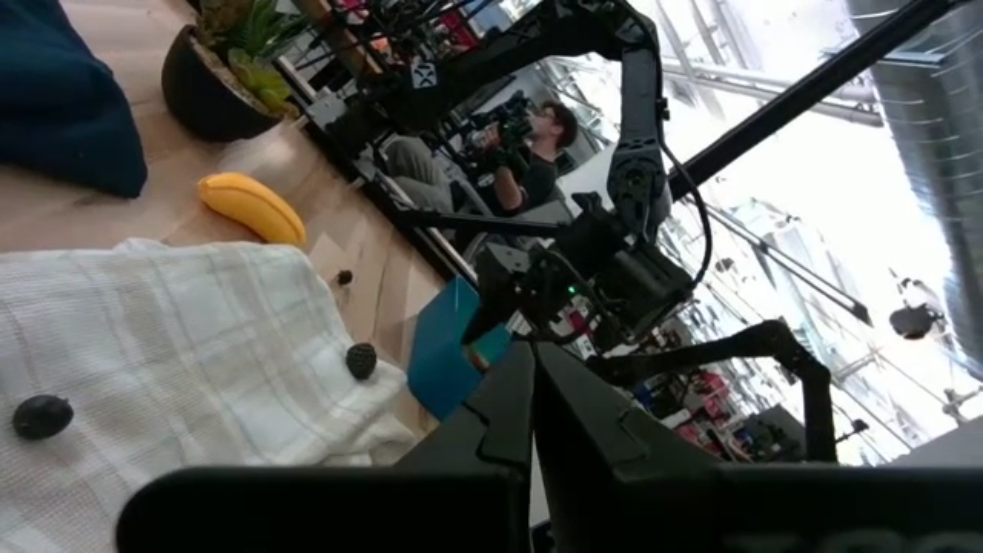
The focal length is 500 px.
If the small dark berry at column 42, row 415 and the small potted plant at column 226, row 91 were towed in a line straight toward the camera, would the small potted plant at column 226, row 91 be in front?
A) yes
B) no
B)
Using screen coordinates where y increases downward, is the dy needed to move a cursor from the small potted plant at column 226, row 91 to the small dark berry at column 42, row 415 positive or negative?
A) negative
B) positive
B)
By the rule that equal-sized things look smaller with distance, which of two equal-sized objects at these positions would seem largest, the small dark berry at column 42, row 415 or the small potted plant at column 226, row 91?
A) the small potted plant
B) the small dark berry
B)
